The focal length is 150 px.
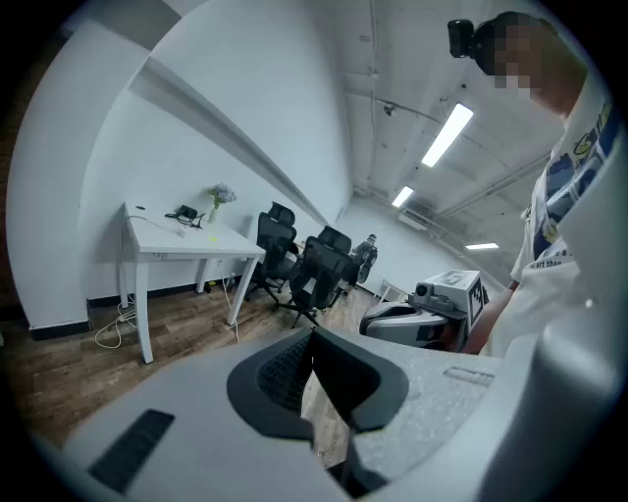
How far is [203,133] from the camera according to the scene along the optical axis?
73.6 centimetres

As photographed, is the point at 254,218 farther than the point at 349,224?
No

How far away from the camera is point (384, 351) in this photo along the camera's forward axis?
6.2cm

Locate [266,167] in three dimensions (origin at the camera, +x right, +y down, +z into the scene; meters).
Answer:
(-0.528, -0.922, 1.471)

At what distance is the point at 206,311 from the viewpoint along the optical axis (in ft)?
3.762

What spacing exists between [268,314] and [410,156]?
4.012 m

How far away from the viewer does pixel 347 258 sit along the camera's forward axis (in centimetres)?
133.9

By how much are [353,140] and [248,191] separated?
2.832m

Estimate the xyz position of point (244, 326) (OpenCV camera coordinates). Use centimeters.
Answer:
(-67.7, 75.2, 127.6)

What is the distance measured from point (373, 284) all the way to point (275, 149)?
201.25 inches

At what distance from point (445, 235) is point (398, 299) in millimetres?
3017

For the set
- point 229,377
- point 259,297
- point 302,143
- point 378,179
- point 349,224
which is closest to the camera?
point 229,377

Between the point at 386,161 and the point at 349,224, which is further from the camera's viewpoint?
the point at 349,224

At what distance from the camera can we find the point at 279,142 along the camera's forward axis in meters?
1.278

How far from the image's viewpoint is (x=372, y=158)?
3.275 metres

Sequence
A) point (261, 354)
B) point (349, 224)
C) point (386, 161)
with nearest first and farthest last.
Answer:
point (261, 354) < point (386, 161) < point (349, 224)

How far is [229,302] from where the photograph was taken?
144.0 cm

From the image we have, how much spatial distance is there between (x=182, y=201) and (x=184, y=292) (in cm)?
89.0

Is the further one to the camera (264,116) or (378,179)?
(378,179)

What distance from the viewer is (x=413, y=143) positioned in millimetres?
2207

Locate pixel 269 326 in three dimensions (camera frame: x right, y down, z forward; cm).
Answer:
(-48.6, 83.5, 146.6)

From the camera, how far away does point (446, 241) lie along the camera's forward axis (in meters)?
4.504

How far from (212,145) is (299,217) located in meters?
2.005
